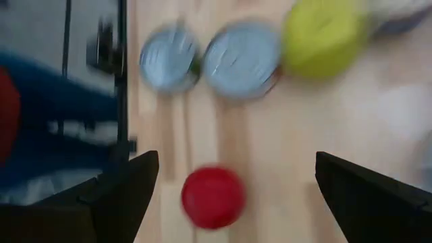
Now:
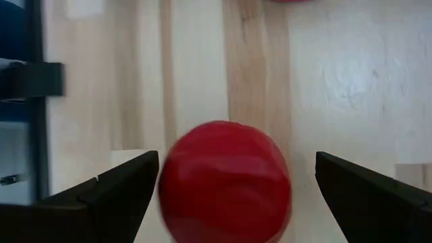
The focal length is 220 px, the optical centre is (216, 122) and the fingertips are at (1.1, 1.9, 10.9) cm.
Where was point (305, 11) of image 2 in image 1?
[254, 105]
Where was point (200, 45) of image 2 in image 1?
[203, 125]
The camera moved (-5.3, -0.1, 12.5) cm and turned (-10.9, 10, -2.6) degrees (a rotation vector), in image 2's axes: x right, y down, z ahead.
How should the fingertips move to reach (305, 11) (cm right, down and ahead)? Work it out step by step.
In image 1: (254, 105)
Lens distortion: small
With the camera's turn undone = (254, 105) rotated by (10.9, -10, 2.6) degrees = (217, 63)
Disparity in x = 217 - 305 = -88 px
Pixels from centre = 217 - 216 = 1 px
Depth = (focal length * move right - pixels from centre * move ahead) / disparity = (220 * (-5.3) - 1 * 12.5) / (-88) = (-1166 - 12.5) / (-88) = -1178.5 / (-88) = 13.4 cm
Right of the camera = (x - centre x) * depth / focal length = (305 - 216) * 13.4 / 220 = 5.4 cm
Down from the camera = (y - centre y) * depth / focal length = (11 - 122) * 13.4 / 220 = -6.8 cm
From the fingertips = (right, down, depth) - fingertips = (5.4, -6.8, 13.4) - (1.1, 1.9, 10.9) = (4.3, -8.7, 2.5) cm
Between the fingers? no
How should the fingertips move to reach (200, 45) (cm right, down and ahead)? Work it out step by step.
In image 1: (203, 125)
Lens distortion: small
With the camera's turn undone = (203, 125) rotated by (10.9, -10, 2.6) degrees = (164, 81)
Disparity in x = 164 - 200 = -36 px
Pixels from centre = 164 - 216 = -52 px
Depth = (focal length * move right - pixels from centre * move ahead) / disparity = (220 * (-5.3) - (-52) * 12.5) / (-36) = (-1166 - (-650)) / (-36) = -516 / (-36) = 14.3 cm
Right of the camera = (x - centre x) * depth / focal length = (200 - 216) * 14.3 / 220 = -1.0 cm
Down from the camera = (y - centre y) * depth / focal length = (45 - 122) * 14.3 / 220 = -5.0 cm
From the fingertips = (right, down, depth) - fingertips = (-1.0, -5.0, 14.3) - (1.1, 1.9, 10.9) = (-2.1, -6.9, 3.4) cm
Between the fingers? no
